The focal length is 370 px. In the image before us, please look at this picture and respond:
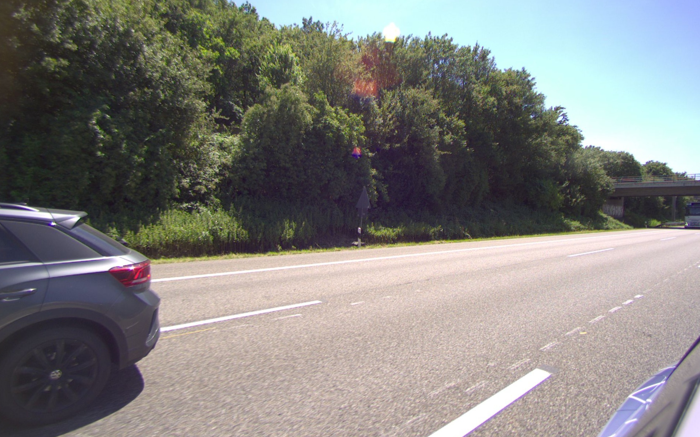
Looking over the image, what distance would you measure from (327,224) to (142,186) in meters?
8.87

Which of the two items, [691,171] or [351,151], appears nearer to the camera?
[351,151]

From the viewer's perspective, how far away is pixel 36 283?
2.53m

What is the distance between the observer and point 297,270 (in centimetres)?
975

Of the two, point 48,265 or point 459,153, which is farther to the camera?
point 459,153

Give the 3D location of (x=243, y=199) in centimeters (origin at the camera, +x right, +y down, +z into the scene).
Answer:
(-488, -84, 1670)

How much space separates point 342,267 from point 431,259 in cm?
363

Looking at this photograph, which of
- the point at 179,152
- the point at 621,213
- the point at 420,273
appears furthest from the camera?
the point at 621,213

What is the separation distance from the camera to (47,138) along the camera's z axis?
501 inches

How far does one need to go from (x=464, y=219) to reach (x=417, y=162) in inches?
241

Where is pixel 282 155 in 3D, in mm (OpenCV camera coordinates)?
(-3322, -3014, 17981)

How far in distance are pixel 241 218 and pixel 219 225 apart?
3.50 ft

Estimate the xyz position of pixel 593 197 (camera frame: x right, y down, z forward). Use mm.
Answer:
(34678, -2846, 52595)

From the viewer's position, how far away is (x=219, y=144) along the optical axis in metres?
21.2

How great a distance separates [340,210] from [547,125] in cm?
3293

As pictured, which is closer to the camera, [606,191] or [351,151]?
[351,151]

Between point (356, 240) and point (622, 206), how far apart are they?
72132 millimetres

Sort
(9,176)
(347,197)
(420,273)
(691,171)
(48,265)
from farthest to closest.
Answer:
1. (691,171)
2. (347,197)
3. (9,176)
4. (420,273)
5. (48,265)

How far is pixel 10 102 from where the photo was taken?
43.7ft

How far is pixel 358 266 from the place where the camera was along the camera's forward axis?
34.0 feet

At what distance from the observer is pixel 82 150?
1263 cm

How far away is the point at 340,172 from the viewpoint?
19745 millimetres

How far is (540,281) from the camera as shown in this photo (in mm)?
8372
